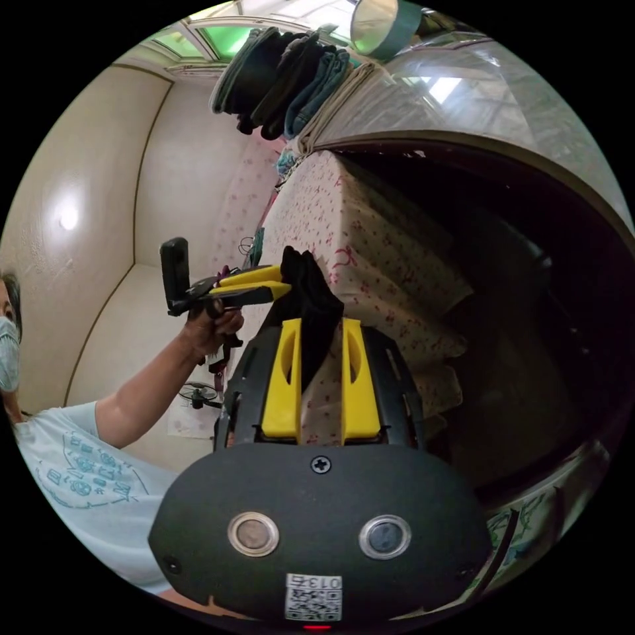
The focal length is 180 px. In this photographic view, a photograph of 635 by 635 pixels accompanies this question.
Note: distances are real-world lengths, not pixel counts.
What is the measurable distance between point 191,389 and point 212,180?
8.412ft

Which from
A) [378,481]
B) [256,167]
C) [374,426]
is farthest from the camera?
[256,167]

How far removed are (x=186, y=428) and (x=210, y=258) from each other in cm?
249.2

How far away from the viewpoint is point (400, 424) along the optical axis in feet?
0.196

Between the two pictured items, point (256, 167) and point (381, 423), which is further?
point (256, 167)

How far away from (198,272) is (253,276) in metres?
3.314

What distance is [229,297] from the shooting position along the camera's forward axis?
0.651 feet

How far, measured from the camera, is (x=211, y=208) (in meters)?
2.043

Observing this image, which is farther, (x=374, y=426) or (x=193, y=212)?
(x=193, y=212)

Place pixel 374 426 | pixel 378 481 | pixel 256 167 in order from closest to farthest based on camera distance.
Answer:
1. pixel 378 481
2. pixel 374 426
3. pixel 256 167

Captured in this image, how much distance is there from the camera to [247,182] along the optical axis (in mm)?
1902

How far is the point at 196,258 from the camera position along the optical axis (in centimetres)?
254.9

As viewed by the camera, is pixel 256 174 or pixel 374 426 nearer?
pixel 374 426

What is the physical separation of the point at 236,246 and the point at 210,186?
993 mm

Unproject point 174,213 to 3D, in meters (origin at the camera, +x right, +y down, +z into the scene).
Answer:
(-2.113, -1.554, 1.925)

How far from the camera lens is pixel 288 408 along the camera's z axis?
0.067 m

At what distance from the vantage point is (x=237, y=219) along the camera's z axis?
7.411ft

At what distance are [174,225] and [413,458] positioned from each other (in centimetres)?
332.7

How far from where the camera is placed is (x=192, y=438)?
5.032 feet

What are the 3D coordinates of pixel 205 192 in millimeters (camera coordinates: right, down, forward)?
(-1538, -1733, 1854)

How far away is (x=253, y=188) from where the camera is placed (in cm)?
198.5

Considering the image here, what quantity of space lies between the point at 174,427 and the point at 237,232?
2.695 metres

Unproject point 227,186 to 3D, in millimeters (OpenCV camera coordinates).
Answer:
(-1209, -1767, 1889)
